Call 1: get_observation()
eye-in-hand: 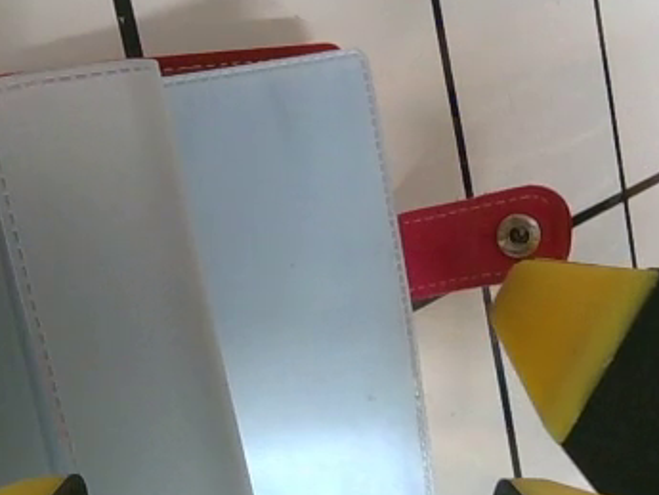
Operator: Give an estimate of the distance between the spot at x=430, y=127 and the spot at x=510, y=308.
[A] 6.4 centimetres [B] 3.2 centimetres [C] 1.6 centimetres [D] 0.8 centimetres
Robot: A
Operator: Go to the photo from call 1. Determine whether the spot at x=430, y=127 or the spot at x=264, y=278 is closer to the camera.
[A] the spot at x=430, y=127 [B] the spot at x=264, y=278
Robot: B
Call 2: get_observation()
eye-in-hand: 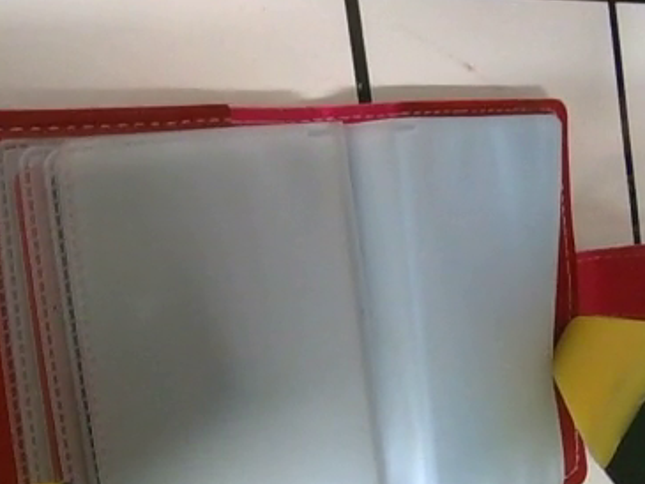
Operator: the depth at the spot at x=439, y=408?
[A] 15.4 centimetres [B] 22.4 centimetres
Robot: A
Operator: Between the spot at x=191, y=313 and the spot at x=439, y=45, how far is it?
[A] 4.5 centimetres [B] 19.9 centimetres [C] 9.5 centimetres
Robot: C
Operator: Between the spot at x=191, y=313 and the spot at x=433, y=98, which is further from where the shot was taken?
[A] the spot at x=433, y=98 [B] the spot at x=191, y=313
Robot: A
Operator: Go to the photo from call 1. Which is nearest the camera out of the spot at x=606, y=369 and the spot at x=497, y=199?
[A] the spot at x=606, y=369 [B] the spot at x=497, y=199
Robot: A
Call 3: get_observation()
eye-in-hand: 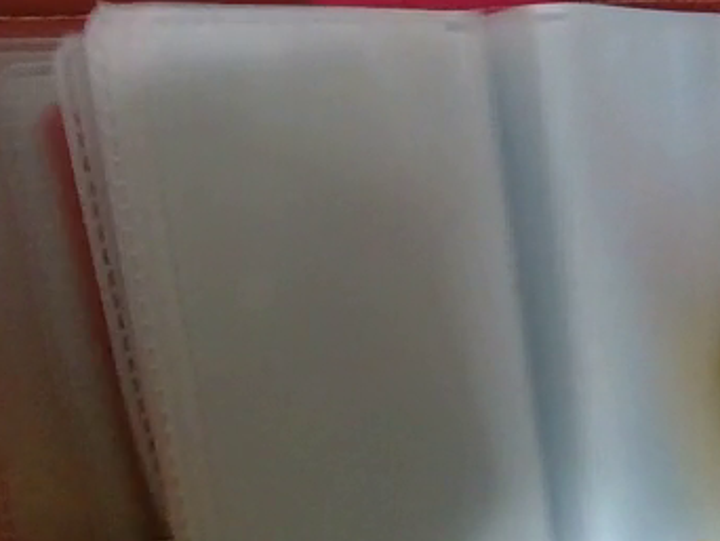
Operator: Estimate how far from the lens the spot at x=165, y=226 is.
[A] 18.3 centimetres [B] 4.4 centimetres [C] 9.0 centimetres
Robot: C
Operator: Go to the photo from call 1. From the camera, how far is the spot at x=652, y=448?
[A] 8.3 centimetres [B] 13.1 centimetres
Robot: B
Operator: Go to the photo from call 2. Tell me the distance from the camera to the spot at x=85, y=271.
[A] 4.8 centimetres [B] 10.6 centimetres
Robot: B
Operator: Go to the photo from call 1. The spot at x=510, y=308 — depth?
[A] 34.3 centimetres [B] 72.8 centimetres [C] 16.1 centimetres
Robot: C
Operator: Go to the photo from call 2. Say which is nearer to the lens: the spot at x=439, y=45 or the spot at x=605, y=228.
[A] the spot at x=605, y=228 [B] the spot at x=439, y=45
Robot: B
